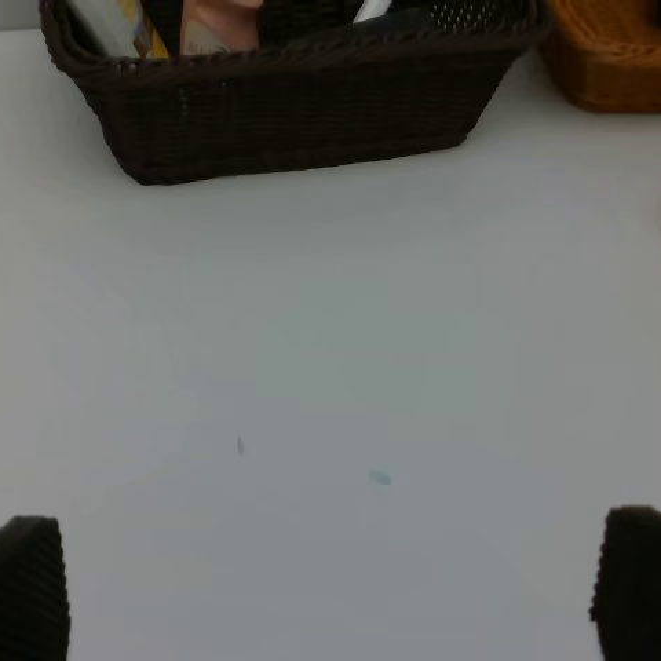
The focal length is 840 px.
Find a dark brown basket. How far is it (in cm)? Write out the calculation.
Position in the image: (280, 106)
Opposite edges: (81, 92), (493, 92)
Apparent size = 493 - 81 = 412 px
Physical size ≈ 19.9 cm
Distance = focal length · physical size / apparent size = 840 · 19.9 / 412 = 40.6 cm
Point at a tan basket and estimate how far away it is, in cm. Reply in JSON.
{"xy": [607, 54], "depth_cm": 44.0}
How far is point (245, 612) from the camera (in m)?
0.291
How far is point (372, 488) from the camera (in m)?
0.326
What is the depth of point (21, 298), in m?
0.377
